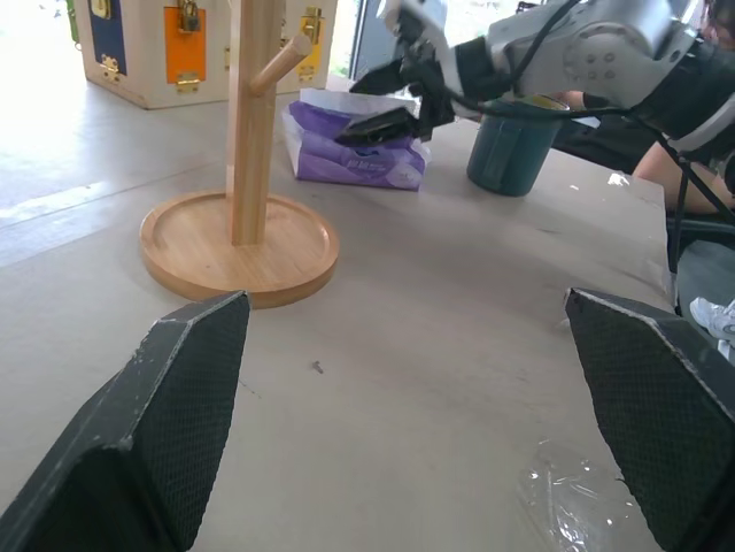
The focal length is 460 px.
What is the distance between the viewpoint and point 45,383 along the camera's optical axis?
0.18m

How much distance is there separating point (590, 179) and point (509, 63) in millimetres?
314

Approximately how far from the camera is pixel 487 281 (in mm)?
321

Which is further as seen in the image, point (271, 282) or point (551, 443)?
point (271, 282)

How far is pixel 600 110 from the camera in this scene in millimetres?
337

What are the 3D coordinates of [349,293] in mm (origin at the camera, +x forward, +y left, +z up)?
(278, 12, -9)

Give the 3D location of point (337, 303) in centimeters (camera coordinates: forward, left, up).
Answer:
(26.8, 1.9, -1.4)

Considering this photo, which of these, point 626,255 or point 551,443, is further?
point 626,255

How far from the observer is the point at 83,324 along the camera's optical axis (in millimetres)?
214

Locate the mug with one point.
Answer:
[509, 145]

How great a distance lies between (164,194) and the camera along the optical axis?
0.33 metres

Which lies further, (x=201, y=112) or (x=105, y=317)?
(x=201, y=112)

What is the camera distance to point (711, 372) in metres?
0.06

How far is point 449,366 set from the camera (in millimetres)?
240

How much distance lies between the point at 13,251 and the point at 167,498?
256 millimetres

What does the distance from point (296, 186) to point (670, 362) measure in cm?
35.0

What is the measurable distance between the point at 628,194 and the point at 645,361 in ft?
1.88

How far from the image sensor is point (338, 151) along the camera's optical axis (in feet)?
1.27
